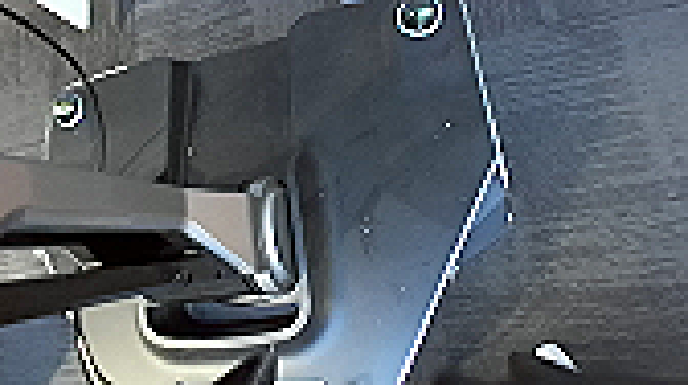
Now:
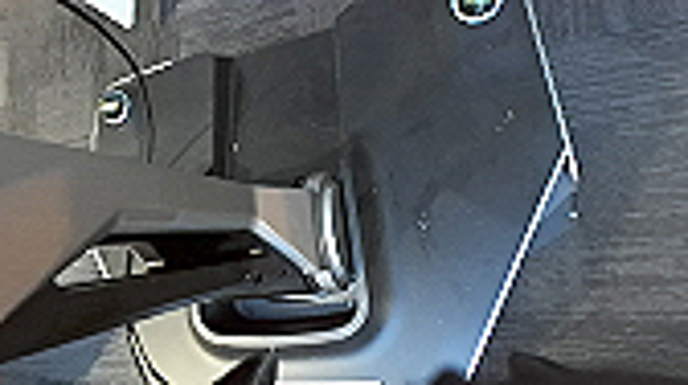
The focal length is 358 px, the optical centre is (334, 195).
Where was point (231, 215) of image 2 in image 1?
[159, 215]
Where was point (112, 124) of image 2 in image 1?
[65, 128]
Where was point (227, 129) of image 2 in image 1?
[182, 133]
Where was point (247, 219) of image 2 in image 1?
[177, 219]
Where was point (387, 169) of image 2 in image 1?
[333, 175]
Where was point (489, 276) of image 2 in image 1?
[425, 278]
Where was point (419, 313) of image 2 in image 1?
[360, 313]
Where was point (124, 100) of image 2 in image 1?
[79, 104]
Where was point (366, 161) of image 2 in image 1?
[314, 167]
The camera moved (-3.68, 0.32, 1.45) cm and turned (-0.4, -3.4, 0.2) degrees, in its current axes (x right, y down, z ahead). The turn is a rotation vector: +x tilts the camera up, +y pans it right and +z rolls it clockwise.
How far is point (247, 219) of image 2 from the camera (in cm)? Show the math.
Same point in image 1: (177, 219)
Lens distortion: small
With the camera's turn undone = (177, 219) rotated by (0.4, 3.4, -0.2) degrees = (202, 216)
Parallax in x = 202 - 247 = -45 px
Pixels from centre = 202 - 334 = -132 px
Depth = (focal length * move right - pixels from centre * move ahead) / parallax = (358 * (-3.68) - (-132) * 1.45) / (-45) = (-1317.44 - (-191.4)) / (-45) = -1126.04 / (-45) = 25.0 cm
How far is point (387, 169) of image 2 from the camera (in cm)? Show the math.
Same point in image 1: (333, 175)
Lens distortion: small
With the camera's turn undone = (333, 175) rotated by (0.4, 3.4, -0.2) degrees = (354, 172)
Parallax in x = 354 - 387 = -33 px
Pixels from centre = 354 - 334 = 20 px
Depth = (focal length * move right - pixels from centre * move ahead) / parallax = (358 * (-3.68) - 20 * 1.45) / (-33) = (-1317.44 - 29) / (-33) = -1346.44 / (-33) = 40.8 cm
